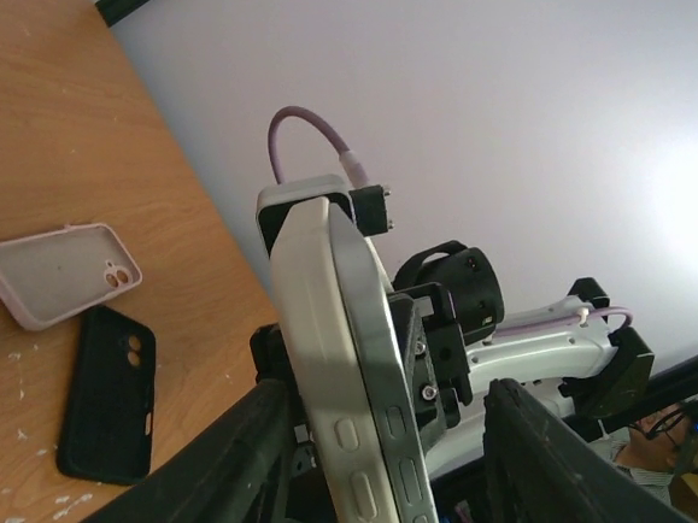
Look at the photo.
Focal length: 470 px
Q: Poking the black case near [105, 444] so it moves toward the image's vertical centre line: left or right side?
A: left
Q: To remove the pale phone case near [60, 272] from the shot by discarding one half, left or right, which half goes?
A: left
